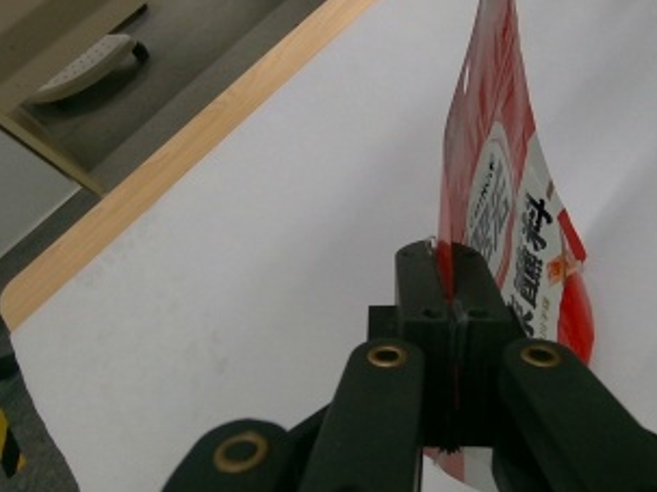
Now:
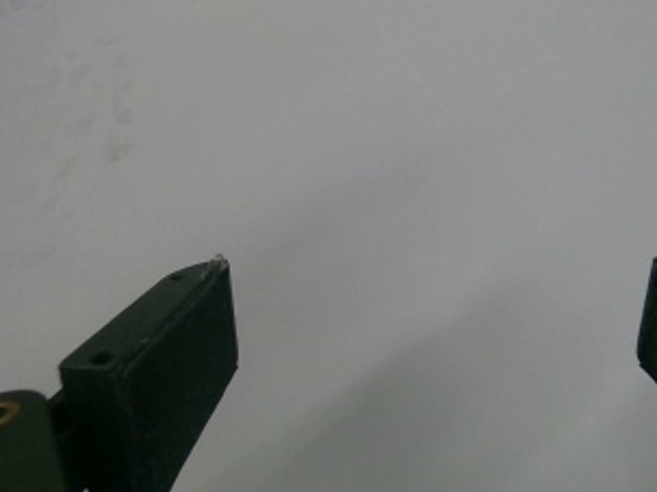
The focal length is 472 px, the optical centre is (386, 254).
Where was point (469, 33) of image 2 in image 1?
[414, 214]
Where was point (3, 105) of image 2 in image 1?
[135, 345]
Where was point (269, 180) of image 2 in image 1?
[321, 364]
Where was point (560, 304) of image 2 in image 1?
hidden
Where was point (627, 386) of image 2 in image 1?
hidden
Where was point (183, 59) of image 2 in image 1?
[235, 281]
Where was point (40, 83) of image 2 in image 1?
[151, 322]
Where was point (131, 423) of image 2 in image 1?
on the gripper
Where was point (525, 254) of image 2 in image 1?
hidden
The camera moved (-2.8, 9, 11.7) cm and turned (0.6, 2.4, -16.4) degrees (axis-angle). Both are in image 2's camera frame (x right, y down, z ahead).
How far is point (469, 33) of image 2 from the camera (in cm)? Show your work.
In image 1: (414, 214)
Lens distortion: small
Without the rotation = (414, 214) rotated by (-0.6, -2.4, 16.4) degrees = (404, 226)
Parallax in y = 226 - 33 = 193 px
Pixels from centre = 226 - 254 = -28 px
Depth = (focal length · move down - pixels from centre · move ahead) / parallax = (472 · 9 - (-28) · 11.7) / 193 = (4248 - (-327.6)) / 193 = 4575.6 / 193 = 23.7 cm
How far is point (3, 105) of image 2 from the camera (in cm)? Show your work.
In image 1: (135, 345)
Lens distortion: small
Without the rotation = (135, 345) rotated by (-0.6, -2.4, 16.4) degrees = (92, 273)
Parallax in y = 273 - 105 = 168 px
Pixels from centre = 273 - 254 = 19 px
Depth = (focal length · move down - pixels from centre · move ahead) / parallax = (472 · 9 - 19 · 11.7) / 168 = (4248 - 222.3) / 168 = 4025.7 / 168 = 24.0 cm
